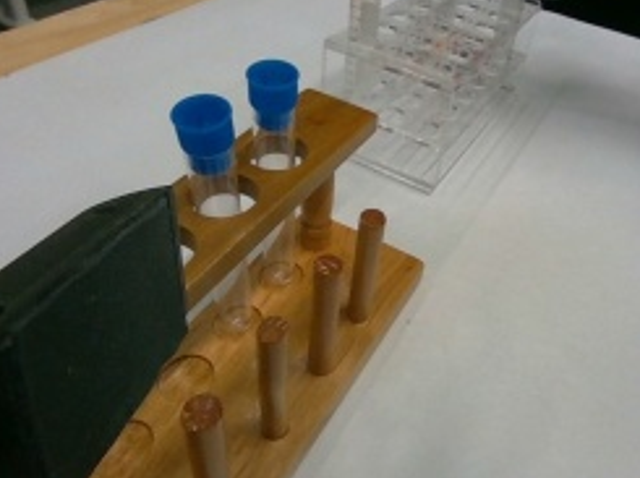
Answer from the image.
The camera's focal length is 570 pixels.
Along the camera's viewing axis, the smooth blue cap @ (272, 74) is seven inches out.
